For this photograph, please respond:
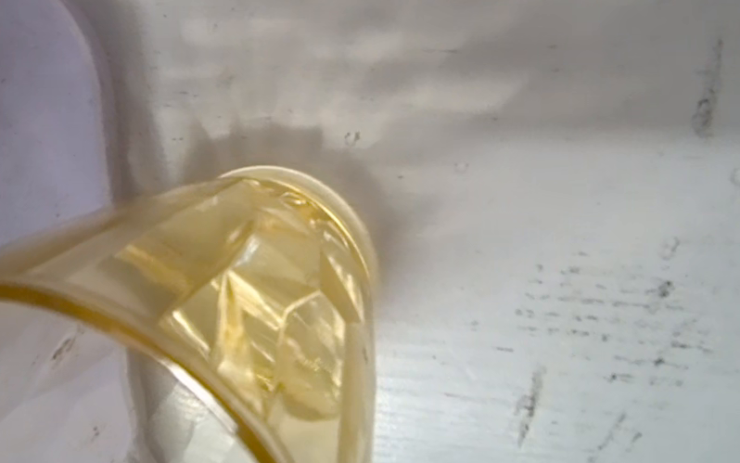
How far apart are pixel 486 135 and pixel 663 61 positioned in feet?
0.140

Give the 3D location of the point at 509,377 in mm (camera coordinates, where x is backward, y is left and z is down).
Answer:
(-171, -36, 35)

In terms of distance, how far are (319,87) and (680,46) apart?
8.4cm

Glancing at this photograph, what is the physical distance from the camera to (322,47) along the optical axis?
5.94 inches

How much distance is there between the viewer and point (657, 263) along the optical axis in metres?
0.159

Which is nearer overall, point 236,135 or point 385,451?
point 236,135

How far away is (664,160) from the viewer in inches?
5.98

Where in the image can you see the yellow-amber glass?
(71, 439)

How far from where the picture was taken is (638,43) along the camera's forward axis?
145 mm

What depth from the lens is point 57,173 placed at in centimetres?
16.3

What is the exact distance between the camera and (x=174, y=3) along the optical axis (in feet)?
0.492

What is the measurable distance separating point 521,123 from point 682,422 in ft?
0.275

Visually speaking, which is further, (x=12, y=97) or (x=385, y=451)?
(x=385, y=451)

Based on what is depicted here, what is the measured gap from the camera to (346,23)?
0.149 meters

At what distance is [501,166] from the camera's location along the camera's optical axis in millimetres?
156

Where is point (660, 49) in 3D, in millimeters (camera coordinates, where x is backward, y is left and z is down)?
(-145, -66, -40)

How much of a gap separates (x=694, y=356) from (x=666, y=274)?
2.2 centimetres
